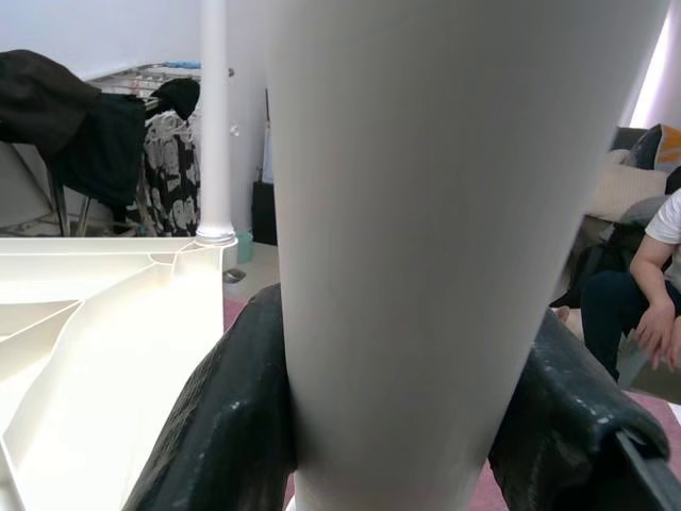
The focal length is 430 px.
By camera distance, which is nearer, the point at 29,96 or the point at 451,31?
the point at 451,31

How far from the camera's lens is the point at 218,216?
0.557m

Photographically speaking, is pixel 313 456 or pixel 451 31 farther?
pixel 313 456

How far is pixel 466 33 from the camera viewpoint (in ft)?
0.131

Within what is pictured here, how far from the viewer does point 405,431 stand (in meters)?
0.057

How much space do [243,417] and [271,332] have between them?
0.013 meters

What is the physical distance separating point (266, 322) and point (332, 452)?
0.070 feet

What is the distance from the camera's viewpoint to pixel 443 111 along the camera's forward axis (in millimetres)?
43

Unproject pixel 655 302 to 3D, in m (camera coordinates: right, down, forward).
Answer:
(0.834, 0.138, 1.140)

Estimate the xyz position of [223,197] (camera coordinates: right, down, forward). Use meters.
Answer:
(-0.153, -0.069, 0.553)

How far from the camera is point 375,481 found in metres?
0.063

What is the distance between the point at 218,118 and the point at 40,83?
61.9cm

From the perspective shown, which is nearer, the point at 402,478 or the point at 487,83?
the point at 487,83

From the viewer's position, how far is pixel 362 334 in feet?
0.171

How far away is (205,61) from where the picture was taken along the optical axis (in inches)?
19.62

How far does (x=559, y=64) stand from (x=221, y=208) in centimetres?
54.6

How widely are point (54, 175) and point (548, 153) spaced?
116.1 centimetres

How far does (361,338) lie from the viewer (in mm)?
52

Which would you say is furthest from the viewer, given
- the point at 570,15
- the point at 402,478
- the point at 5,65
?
the point at 5,65

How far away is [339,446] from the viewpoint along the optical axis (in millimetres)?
61

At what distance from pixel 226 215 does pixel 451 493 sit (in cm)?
52.5

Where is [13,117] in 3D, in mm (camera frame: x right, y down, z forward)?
(-657, -266, 849)

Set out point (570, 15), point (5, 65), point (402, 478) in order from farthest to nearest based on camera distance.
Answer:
point (5, 65) → point (402, 478) → point (570, 15)
